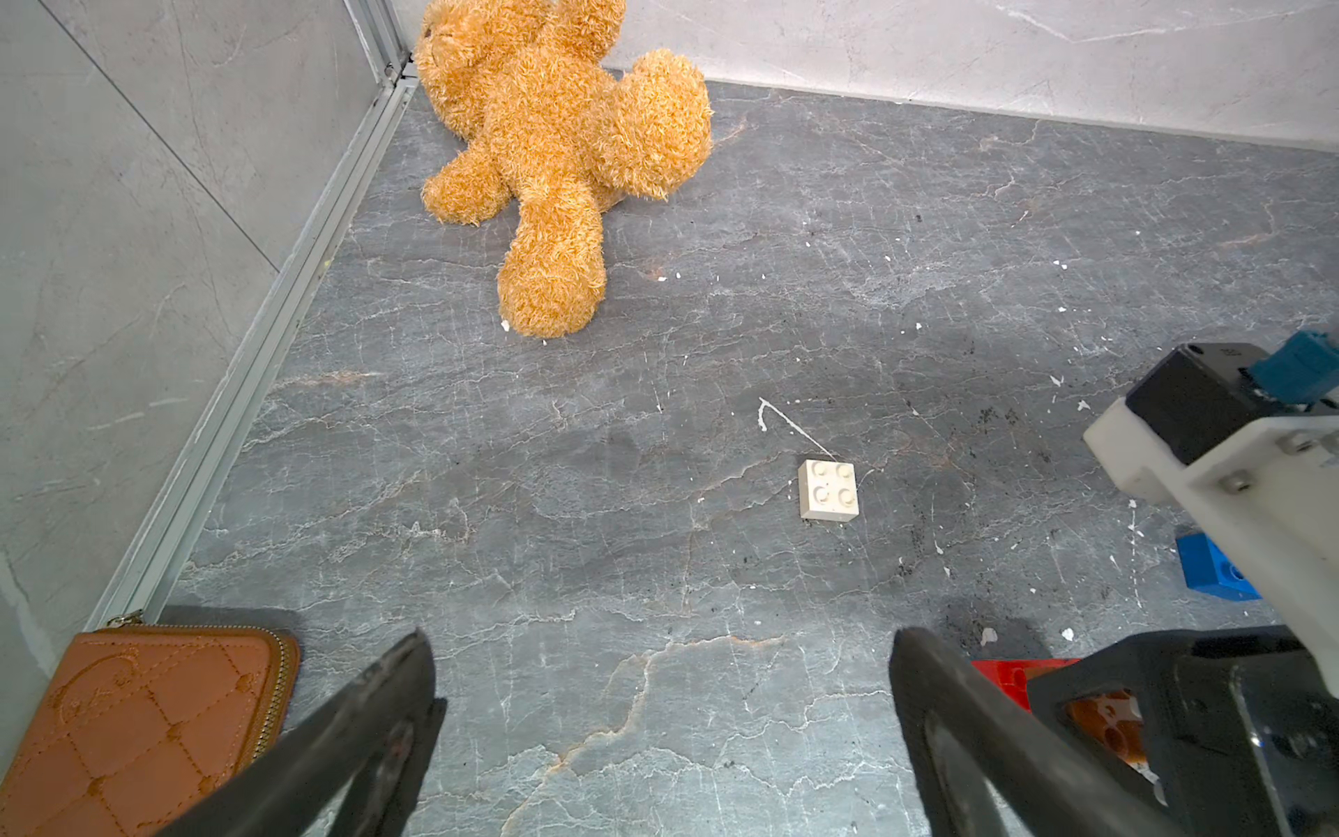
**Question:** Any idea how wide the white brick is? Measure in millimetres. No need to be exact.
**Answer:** ~35 mm

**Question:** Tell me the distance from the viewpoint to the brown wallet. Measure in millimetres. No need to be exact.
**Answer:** ~214 mm

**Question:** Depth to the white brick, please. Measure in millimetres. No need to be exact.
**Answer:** ~296 mm

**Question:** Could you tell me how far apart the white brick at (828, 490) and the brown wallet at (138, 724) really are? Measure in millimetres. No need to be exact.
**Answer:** ~364 mm

